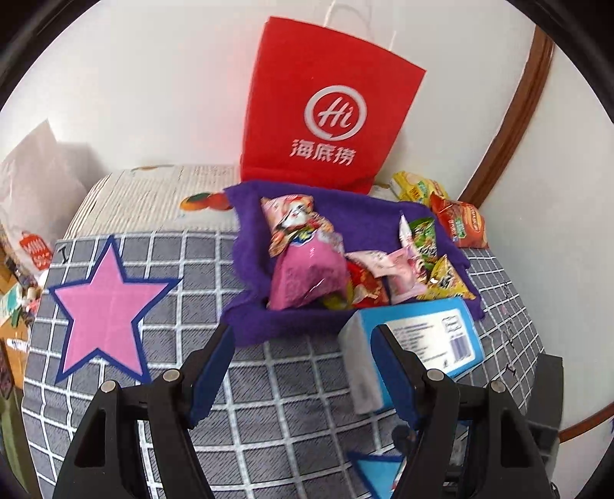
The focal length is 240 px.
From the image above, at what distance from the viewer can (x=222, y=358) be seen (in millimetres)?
92

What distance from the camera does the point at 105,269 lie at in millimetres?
206

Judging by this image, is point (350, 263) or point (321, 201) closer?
point (350, 263)

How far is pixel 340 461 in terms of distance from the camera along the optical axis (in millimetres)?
155

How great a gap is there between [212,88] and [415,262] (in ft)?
1.369

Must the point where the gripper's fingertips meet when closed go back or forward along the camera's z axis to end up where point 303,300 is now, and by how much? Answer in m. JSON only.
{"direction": "forward", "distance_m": 0.091}

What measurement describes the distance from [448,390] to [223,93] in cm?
44.0

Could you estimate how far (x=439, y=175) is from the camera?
54.9cm

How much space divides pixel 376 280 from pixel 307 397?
0.148 metres

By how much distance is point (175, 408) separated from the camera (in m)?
0.056

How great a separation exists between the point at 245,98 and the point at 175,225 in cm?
24.0

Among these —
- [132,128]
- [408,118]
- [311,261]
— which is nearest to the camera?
[311,261]

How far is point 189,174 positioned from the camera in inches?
14.09

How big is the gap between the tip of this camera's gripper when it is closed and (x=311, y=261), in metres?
0.097

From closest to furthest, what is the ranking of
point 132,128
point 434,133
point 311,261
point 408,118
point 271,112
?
point 311,261 → point 271,112 → point 132,128 → point 408,118 → point 434,133

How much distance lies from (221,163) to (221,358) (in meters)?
0.403

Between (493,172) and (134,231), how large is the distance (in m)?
0.891

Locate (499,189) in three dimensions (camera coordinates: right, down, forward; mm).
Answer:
(615, -242, 517)

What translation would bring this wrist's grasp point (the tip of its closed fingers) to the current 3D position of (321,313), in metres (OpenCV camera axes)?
(0.016, 0.008, 0.083)

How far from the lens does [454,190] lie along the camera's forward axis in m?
0.611

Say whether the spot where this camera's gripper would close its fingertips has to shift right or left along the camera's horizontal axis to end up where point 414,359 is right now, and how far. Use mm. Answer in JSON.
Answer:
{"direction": "right", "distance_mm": 44}

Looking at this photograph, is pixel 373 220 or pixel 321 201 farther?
pixel 373 220

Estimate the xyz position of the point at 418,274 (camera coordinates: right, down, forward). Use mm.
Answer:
(161, 10, 302)

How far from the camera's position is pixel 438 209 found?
0.408 m

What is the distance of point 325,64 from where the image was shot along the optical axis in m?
0.204

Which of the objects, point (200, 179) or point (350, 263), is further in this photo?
point (200, 179)

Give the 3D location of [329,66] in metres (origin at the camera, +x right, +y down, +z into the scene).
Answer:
(0.031, -0.241, 0.207)
